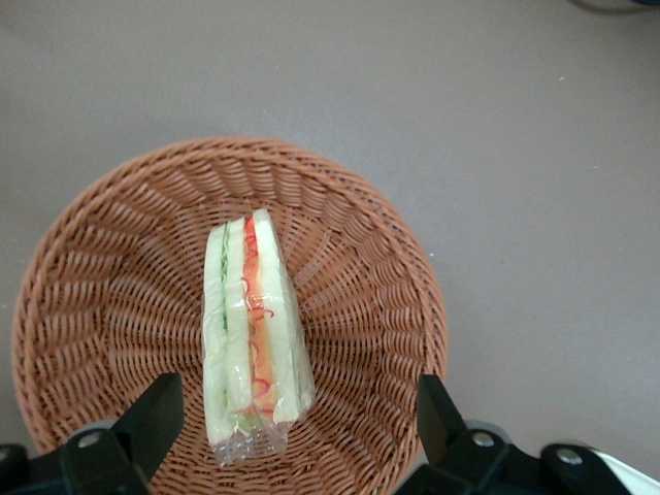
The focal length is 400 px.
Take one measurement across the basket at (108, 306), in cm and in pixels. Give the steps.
Actual size ≈ 28.7 cm
Edge pixels: (14, 315), (443, 315)
Apparent size = 443 - 14 = 429 px
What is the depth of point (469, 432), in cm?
10.7
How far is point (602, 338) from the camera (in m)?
0.347
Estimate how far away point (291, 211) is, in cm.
31.1
